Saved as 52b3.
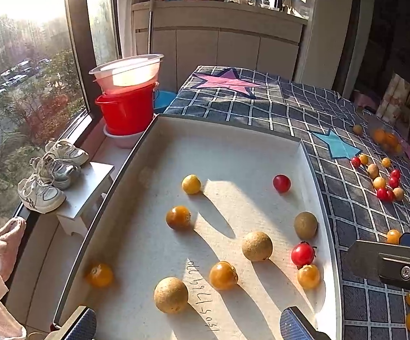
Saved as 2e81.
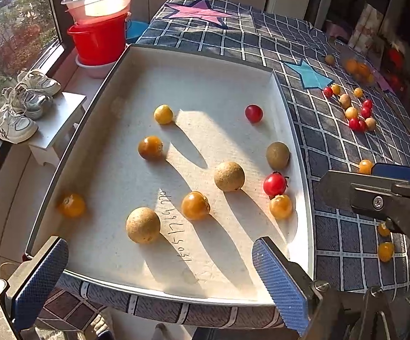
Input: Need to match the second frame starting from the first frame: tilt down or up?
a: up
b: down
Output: b
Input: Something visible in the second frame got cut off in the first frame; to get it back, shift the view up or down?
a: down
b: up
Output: a
